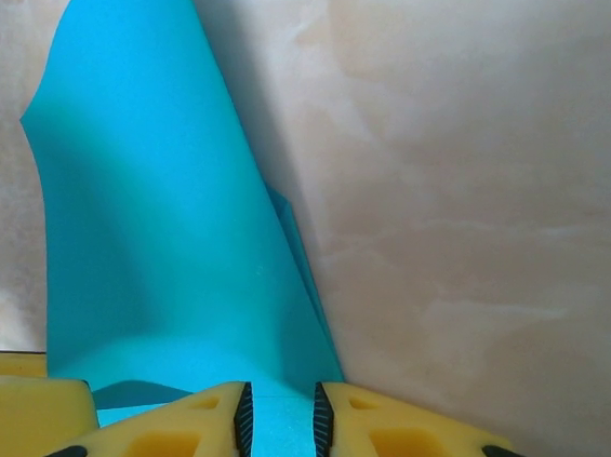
Along the gripper's pointing direction, the paper at (143, 215) lies ahead of the fingertips by 39 millimeters.
To line the gripper up with the paper at (143, 215), it needs to move 39 millimeters to the left.
In the gripper frame, the vertical correction needed to align with the paper at (143, 215) is 28 millimeters up.
